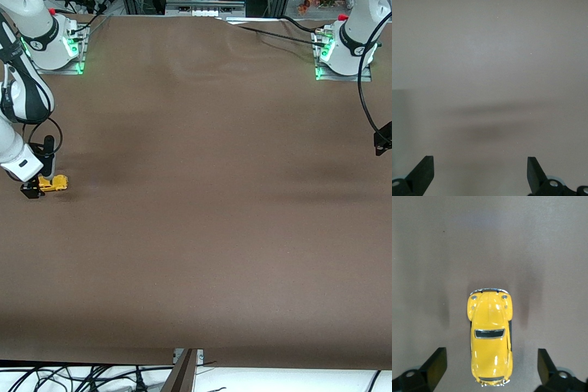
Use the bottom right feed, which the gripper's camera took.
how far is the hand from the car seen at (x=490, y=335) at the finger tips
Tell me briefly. The straight-line distance between the gripper tips and the car seen at (x=490, y=335) is 1 in.
